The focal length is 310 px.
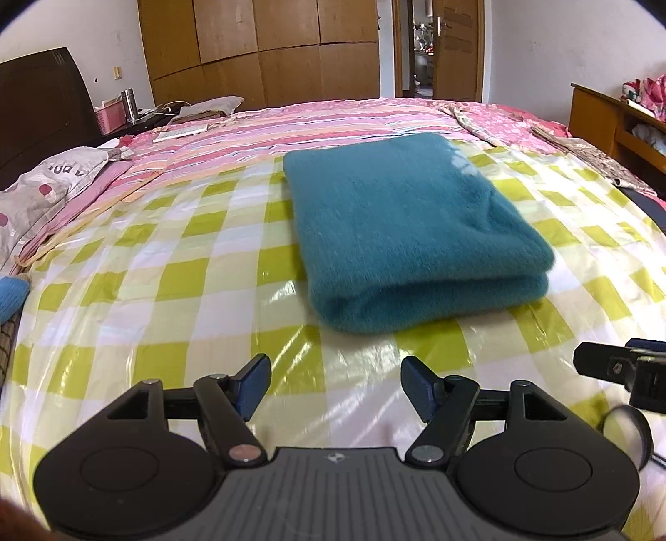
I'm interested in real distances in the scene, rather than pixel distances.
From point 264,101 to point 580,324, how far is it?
223.0 cm

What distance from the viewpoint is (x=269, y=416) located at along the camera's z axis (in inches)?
7.41

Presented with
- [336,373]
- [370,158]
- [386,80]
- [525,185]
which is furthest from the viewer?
[386,80]

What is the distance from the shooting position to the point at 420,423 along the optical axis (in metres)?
0.179

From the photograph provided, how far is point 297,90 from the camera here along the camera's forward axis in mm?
1829

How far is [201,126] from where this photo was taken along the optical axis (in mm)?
953

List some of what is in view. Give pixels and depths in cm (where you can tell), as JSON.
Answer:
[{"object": "wooden cabinet", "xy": [616, 125]}, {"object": "pink striped quilt", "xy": [333, 120], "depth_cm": 76.7}, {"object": "yellow-checked plastic sheet", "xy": [167, 283], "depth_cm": 28.8}, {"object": "light blue cloth", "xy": [11, 293]}, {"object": "teal fleece garment", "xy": [408, 233], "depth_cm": 21.4}]

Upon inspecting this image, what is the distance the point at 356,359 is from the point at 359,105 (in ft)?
3.456

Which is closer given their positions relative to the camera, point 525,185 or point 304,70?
point 525,185

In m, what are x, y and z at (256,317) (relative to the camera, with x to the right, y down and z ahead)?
(-0.065, 0.023, 0.249)

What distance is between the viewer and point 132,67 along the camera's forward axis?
1.311 meters

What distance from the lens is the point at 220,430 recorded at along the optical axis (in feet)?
0.222

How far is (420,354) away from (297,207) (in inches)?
6.68

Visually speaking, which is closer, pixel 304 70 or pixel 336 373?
pixel 336 373

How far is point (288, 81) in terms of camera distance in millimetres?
1774

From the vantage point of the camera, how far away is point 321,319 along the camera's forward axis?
0.228 meters

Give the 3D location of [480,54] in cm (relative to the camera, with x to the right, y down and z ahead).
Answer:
(136.9, -220.7, 204.6)

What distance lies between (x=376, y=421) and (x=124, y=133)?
1.547m
